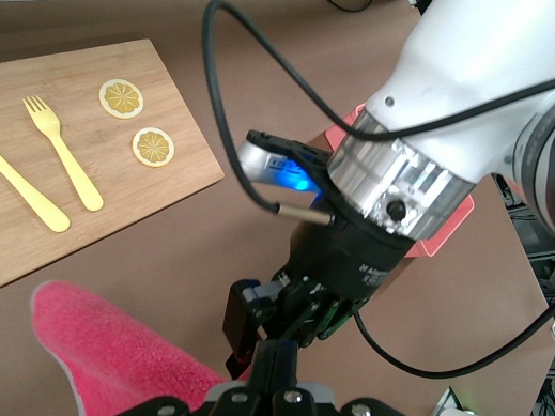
For the surface at (481,79) versus the surface at (373,124), the deeper object is the surface at (373,124).
The surface at (539,185) lies at roughly 9 in from the camera.
A straight line from the surface at (373,124) to the surface at (481,79) would be 3 in long.
In this image, the surface at (491,340) is behind the surface at (459,97) by roughly 31 in.
Straight-line distance, the surface at (240,345) to the surface at (110,314): 4 in.
The depth of the surface at (240,345) is 13 in.
